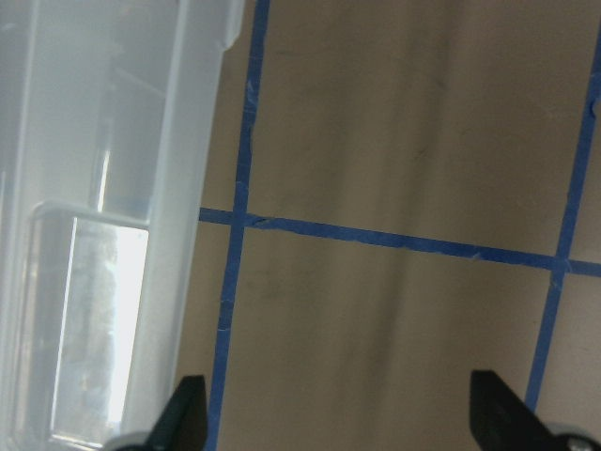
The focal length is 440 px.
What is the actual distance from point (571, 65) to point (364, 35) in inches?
5.63

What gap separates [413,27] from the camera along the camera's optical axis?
295mm

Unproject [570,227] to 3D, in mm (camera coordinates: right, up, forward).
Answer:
(192, -1, 310)

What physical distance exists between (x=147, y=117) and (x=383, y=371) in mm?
247

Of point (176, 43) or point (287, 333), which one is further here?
point (287, 333)

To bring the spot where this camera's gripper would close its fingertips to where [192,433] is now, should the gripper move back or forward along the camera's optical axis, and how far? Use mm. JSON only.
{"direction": "back", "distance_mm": 30}

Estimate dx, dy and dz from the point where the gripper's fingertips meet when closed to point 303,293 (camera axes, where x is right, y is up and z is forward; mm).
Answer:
(-11, 9, 158)

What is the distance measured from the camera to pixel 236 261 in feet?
1.036

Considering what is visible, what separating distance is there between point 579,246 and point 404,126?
153mm

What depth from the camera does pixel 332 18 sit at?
0.968 ft

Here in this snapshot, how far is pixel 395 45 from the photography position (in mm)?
297

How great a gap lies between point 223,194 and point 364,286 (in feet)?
0.396

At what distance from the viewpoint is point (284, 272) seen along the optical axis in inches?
12.46

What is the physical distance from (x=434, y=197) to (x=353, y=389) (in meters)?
0.154

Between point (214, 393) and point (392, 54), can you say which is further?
point (214, 393)

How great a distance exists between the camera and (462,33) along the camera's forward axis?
0.295 metres

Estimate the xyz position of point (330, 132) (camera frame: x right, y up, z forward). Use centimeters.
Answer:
(2.0, 6.6, 30.4)

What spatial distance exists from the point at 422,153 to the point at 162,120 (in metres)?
0.180

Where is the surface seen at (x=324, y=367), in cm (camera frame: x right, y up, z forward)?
(1.7, -10.5, 32.5)

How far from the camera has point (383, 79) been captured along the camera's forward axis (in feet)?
0.983

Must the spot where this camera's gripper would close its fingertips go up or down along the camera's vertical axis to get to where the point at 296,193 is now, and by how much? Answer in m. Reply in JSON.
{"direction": "up", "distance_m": 0.082}

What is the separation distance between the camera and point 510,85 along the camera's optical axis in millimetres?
299

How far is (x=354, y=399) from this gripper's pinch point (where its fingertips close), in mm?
184

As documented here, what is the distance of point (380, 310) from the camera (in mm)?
319

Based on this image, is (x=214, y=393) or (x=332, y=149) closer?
(x=332, y=149)
